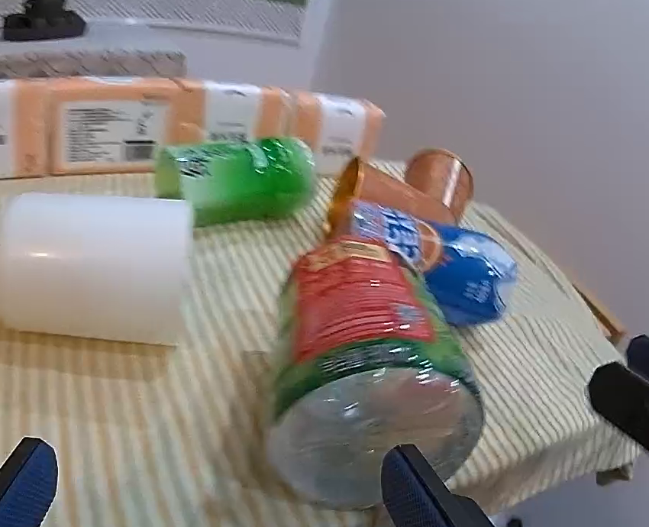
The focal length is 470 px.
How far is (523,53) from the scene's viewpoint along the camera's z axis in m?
1.024

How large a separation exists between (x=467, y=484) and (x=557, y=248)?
3.037ft

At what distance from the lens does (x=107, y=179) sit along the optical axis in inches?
14.89

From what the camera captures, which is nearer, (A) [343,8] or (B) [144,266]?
(B) [144,266]

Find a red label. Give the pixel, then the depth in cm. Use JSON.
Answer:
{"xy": [360, 308], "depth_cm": 17.5}

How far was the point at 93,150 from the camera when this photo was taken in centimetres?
36.9

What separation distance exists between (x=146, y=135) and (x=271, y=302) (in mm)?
209

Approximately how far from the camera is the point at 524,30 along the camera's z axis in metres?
1.010

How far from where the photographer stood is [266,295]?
0.982ft

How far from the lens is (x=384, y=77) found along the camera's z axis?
1.517m

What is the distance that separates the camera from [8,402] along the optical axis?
0.171m

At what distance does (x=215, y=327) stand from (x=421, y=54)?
53.03 inches

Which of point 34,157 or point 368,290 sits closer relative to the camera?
point 368,290

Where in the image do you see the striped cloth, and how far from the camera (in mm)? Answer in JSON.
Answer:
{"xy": [96, 450], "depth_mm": 170}

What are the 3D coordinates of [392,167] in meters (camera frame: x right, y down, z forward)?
(0.090, -0.122, 0.591)

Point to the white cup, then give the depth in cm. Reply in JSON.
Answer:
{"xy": [88, 268], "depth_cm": 18.5}

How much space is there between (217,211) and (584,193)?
0.900 metres

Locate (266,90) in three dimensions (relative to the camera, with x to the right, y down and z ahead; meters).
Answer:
(-0.050, -0.170, 0.437)

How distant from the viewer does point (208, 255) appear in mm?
319

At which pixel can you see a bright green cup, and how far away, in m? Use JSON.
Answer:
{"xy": [237, 179], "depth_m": 0.334}
